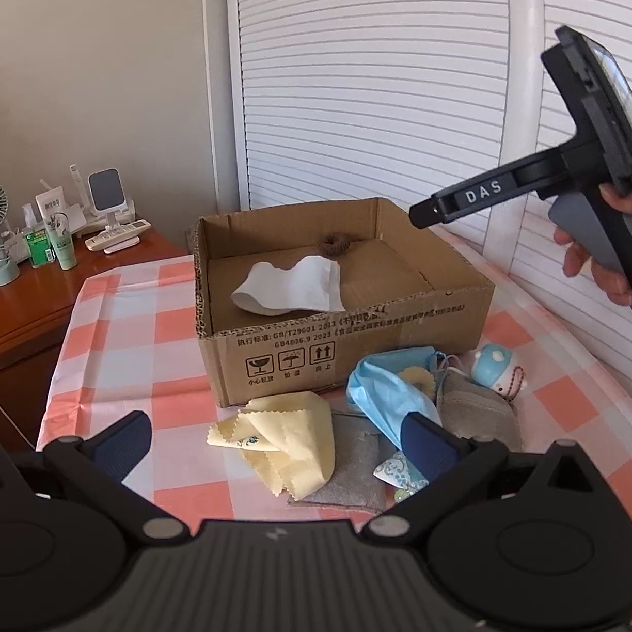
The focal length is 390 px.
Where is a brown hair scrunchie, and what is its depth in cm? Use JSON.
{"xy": [335, 245], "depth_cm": 48.0}
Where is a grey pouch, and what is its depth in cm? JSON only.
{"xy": [477, 411], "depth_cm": 25.7}
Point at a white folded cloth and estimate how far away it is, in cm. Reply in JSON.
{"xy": [291, 287], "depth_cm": 38.8}
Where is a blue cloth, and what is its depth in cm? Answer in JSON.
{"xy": [389, 390], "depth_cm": 24.3}
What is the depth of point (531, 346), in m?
0.339
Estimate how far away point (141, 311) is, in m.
0.425
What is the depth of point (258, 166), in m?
0.964
